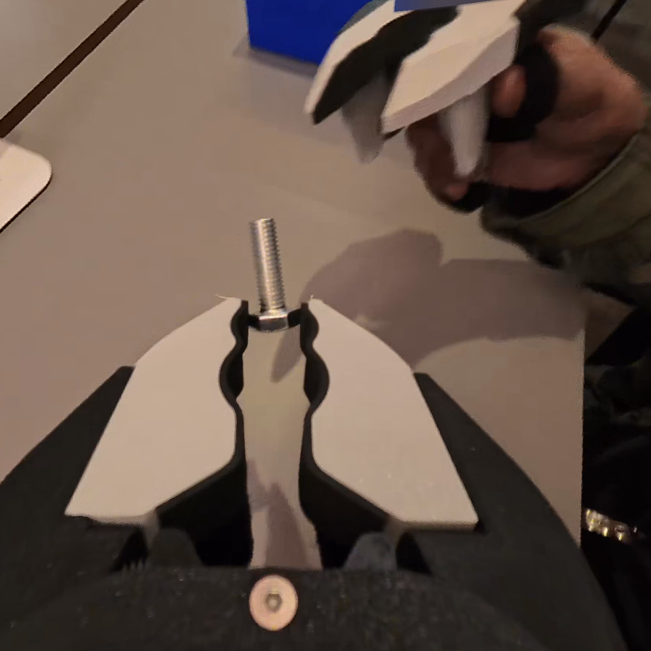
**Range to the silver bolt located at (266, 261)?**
~129 millimetres

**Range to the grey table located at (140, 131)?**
~394 millimetres

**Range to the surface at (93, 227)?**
~333 millimetres

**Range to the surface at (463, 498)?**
~70 millimetres

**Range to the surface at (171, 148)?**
~389 millimetres

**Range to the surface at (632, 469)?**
~347 millimetres

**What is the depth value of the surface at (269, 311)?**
~133 millimetres

